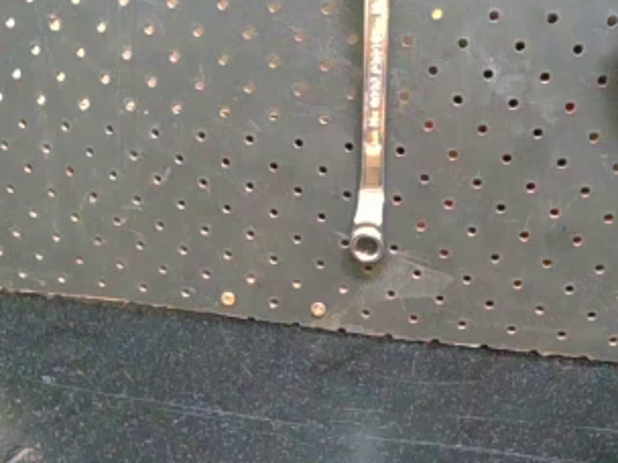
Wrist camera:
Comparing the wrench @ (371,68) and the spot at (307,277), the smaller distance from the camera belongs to the wrench @ (371,68).
